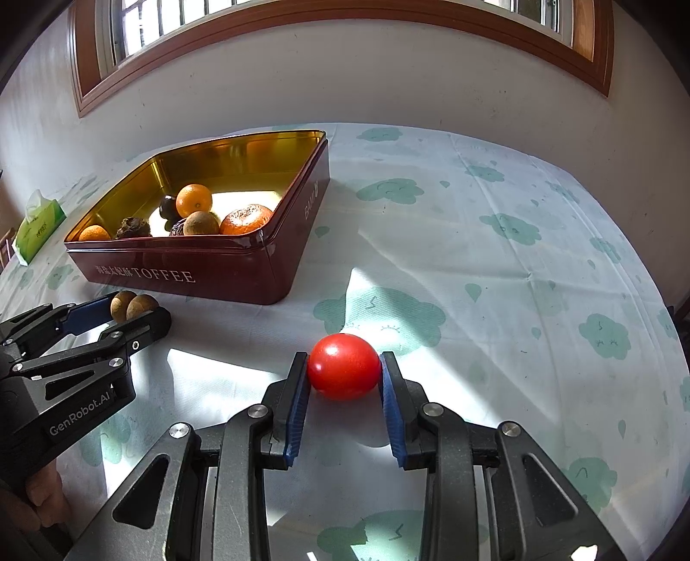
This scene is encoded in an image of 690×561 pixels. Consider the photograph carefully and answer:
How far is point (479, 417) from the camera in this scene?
0.107 metres

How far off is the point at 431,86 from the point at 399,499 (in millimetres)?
605

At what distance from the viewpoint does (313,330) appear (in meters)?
0.143

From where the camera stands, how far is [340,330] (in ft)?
0.466

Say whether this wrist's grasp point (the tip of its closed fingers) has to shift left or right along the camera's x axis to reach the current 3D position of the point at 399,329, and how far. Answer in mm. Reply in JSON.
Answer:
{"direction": "right", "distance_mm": 29}

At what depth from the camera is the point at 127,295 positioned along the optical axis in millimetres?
135

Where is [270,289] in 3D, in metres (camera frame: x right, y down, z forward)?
(-0.042, -0.002, 0.148)

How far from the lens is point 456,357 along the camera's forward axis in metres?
0.129

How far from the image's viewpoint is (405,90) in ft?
1.339

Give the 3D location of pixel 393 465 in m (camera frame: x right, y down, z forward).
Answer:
(0.021, 0.075, 0.097)

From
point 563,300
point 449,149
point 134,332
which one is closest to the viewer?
point 134,332

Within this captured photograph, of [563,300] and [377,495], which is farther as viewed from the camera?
[563,300]

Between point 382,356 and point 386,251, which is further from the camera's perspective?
point 386,251

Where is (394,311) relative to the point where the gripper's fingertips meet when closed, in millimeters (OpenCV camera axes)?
(28, -26, 20)

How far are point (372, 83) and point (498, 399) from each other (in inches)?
21.98

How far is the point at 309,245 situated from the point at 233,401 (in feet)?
0.384

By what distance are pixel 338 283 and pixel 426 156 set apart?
24.4cm

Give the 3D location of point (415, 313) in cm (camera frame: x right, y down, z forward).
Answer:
(4.1, 1.2, 14.8)

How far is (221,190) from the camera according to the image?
0.824 ft

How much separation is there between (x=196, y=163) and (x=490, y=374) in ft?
1.169

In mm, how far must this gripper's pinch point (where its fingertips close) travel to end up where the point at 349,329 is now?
21

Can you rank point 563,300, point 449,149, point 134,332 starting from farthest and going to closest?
1. point 449,149
2. point 563,300
3. point 134,332

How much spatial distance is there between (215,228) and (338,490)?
161mm

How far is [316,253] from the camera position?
181 mm

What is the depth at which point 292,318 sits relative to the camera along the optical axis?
5.81 inches

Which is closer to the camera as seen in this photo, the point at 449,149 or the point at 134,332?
the point at 134,332

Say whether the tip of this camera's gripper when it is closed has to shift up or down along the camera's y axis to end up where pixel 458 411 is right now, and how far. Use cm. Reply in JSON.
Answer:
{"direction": "down", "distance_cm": 2.1}
